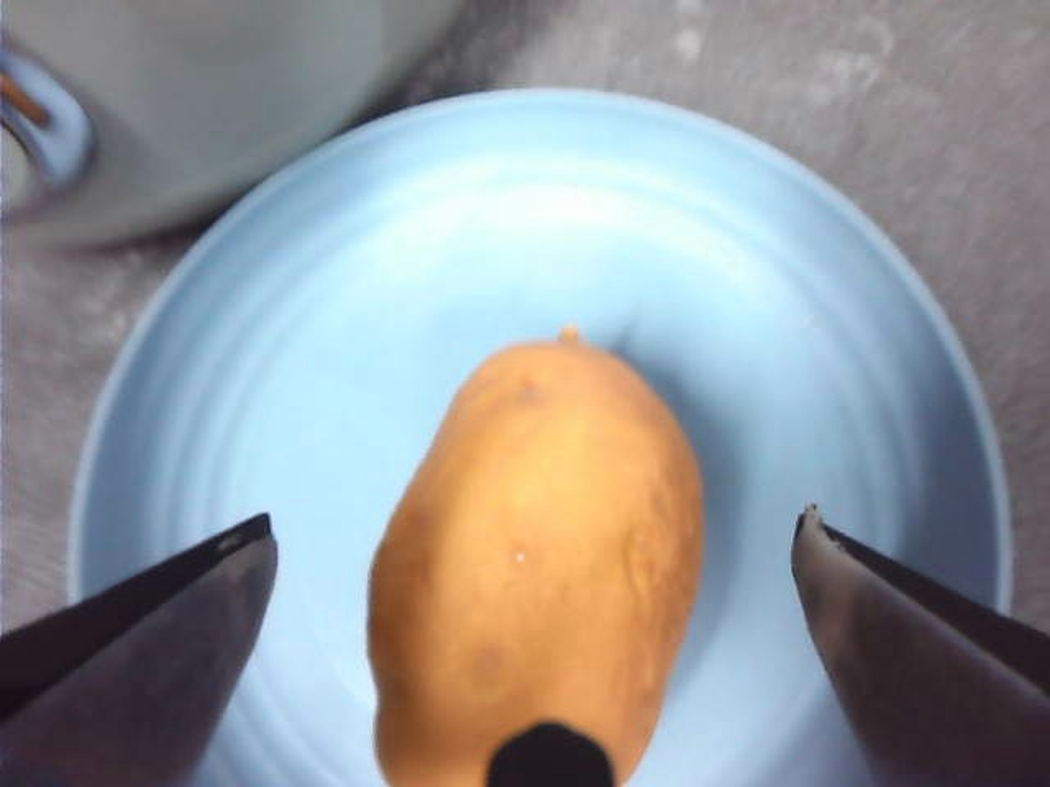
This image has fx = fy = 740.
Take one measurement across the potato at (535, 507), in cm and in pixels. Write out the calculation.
Physical span ≈ 7.1 cm
Opposite edges: (535, 341), (535, 725)
Span in the image = 725 − 341 = 384 px
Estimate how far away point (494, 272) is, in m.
0.199
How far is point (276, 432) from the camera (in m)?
0.193
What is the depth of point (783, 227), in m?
0.182
